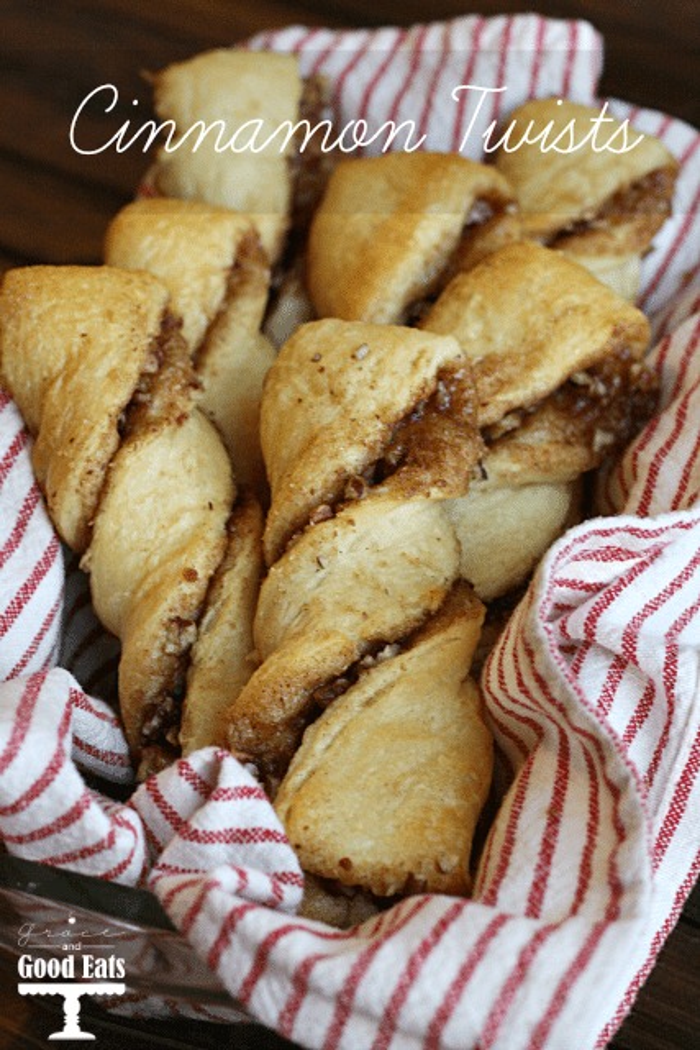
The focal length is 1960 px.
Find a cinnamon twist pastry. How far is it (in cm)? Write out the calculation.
Pixel: (366, 581)
Opposite edges: (361, 325), (381, 891)
Size in pixels = √((381 − 361)² + (891 − 325)²) = 566 px
True size ≈ 11.5 cm
Depth = focal length × true size / size in pixels = 1960 × 11.5 / 566 = 39.8 cm
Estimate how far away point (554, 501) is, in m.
0.43
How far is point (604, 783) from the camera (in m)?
0.37
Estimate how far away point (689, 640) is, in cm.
38.7
